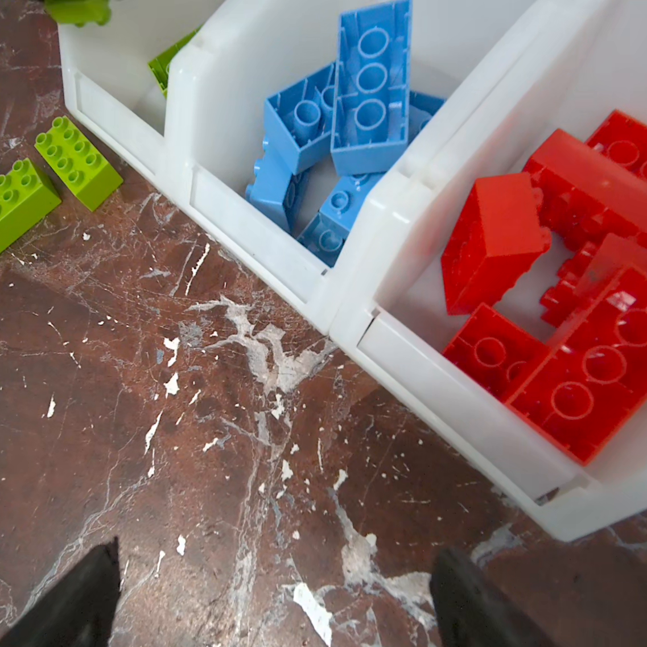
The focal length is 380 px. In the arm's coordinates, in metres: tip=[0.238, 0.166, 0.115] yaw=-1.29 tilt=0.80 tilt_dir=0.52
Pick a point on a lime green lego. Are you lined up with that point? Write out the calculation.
Lime green lego: pixel (8, 207)
Going straight down, the gripper lands at: (316, 516)
Error right in the image ≈ -0.207 m
Error up in the image ≈ 0.188 m
Image right, in the arm's axes = (cos(yaw), sin(yaw)) = (cos(-1.29), sin(-1.29)) = (0.277, -0.961)
Image up, in the arm's axes = (-sin(yaw), cos(yaw)) = (0.961, 0.277)
Move = error right × image right + error up × image up = -0.207 × (0.277, -0.961) + 0.188 × (0.961, 0.277) = (0.123, 0.251) m
Goal = tip + move = (0.238, 0.166) + (0.123, 0.251) = (0.361, 0.417) m
Length of the move = √(0.123² + 0.251²) = 0.280 m
Lined up (within 0.02 m)? 0.280 ≥ 0.02, so no
